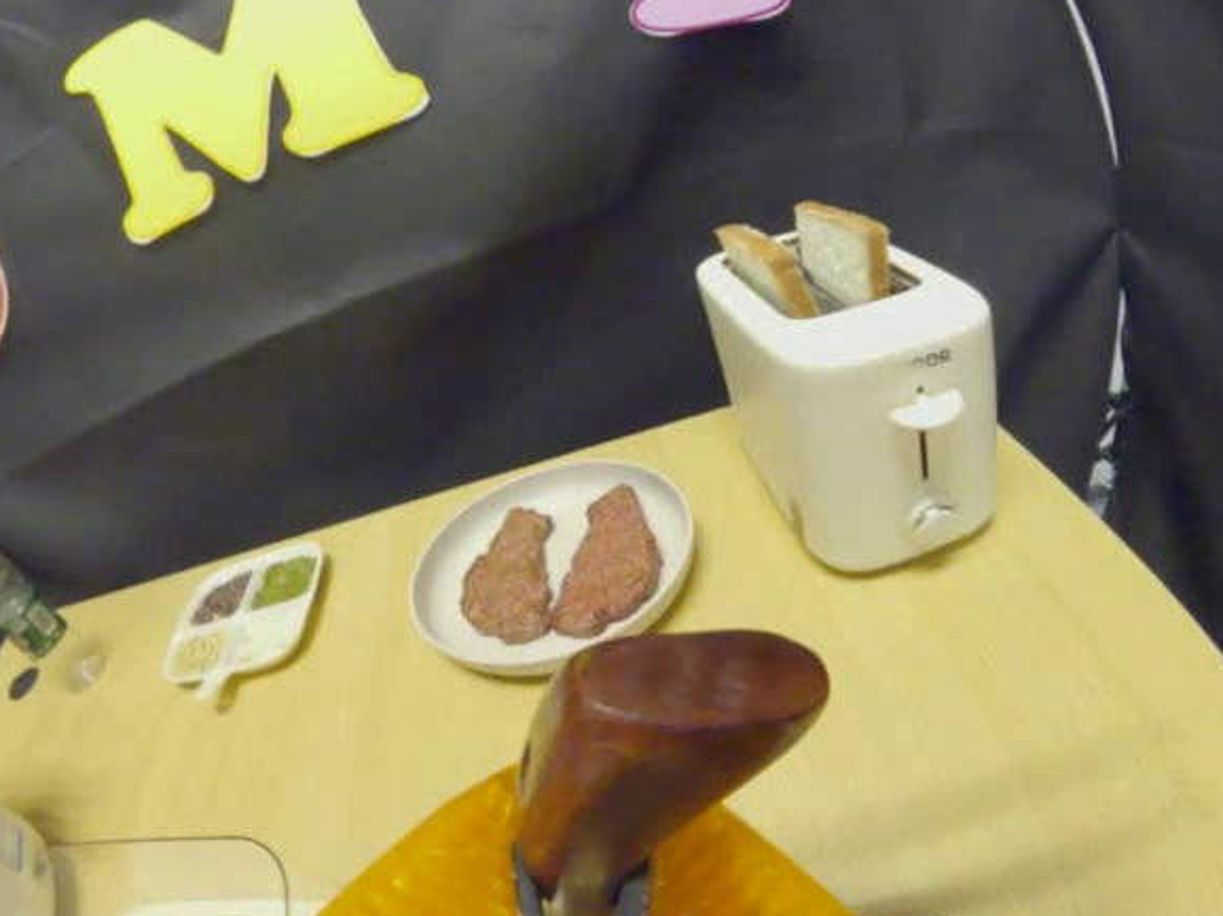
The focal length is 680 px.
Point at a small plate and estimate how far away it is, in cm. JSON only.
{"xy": [551, 489], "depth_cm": 53.3}
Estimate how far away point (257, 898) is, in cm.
29.3
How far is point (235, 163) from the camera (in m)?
0.558
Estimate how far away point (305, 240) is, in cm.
60.5
